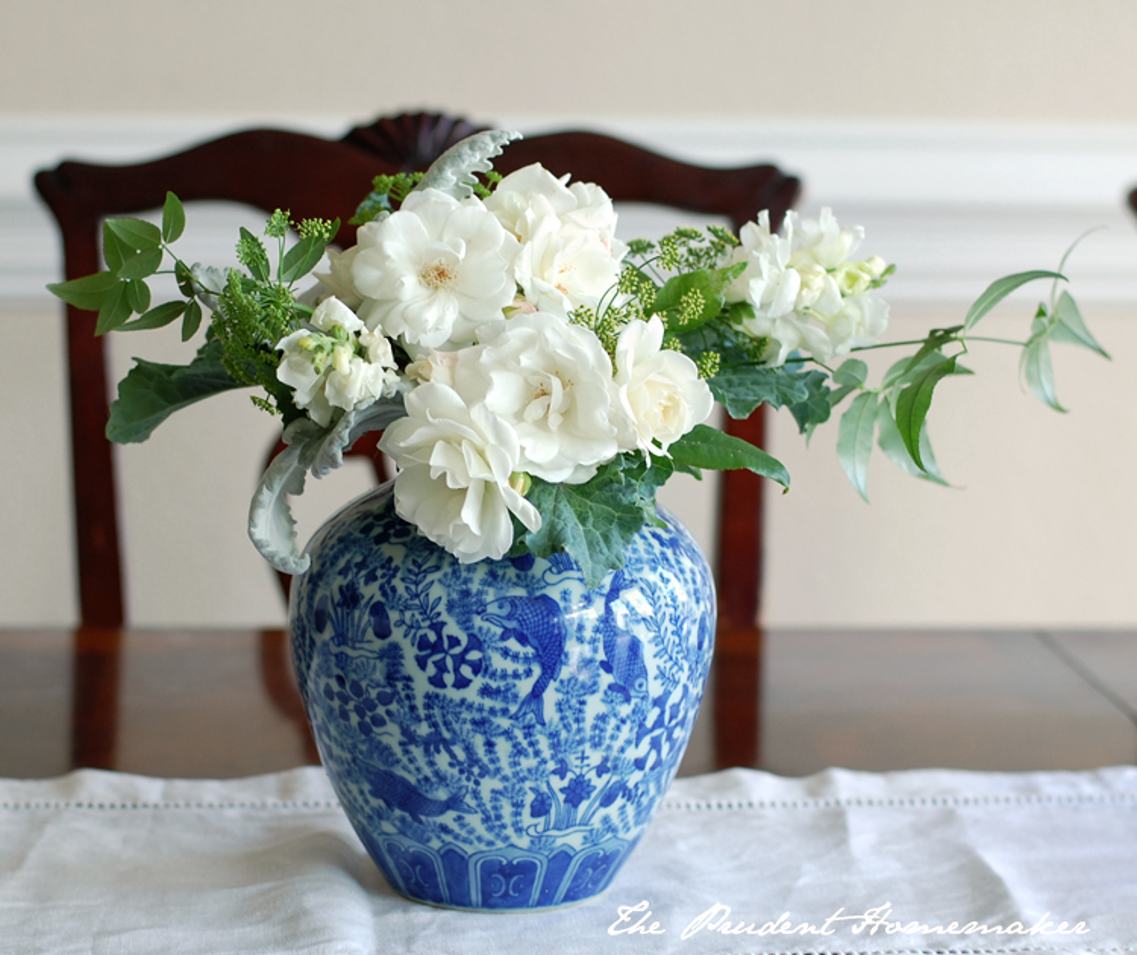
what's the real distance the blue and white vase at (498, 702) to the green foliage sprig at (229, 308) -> About 7.9 in
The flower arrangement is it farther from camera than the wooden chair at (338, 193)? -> No
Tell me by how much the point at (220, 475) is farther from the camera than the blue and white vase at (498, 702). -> About 40.3 in
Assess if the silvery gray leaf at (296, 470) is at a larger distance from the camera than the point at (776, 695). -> No
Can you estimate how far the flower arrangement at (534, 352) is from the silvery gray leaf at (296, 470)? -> About 4.5 in
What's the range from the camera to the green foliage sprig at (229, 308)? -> About 29.4 in
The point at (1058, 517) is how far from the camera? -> About 75.5 in
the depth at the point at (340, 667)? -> About 31.6 in
